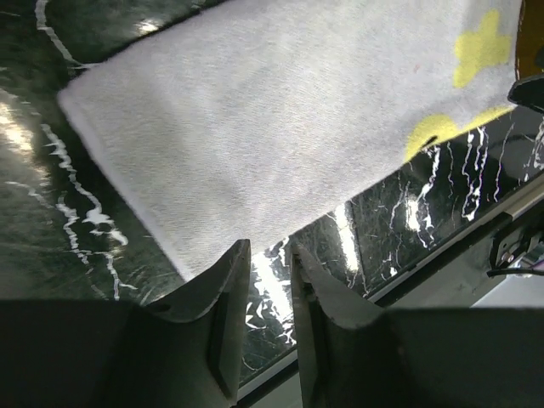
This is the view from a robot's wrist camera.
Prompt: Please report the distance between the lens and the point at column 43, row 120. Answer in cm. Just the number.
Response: 13.6

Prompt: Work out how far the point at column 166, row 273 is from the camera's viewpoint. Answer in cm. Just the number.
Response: 19.8

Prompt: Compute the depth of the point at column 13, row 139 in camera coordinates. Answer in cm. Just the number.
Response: 13.5

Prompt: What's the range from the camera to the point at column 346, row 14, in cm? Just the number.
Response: 16.5

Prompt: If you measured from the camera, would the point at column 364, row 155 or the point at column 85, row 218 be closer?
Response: point at column 85, row 218

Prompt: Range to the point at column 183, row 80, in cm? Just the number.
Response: 15.4

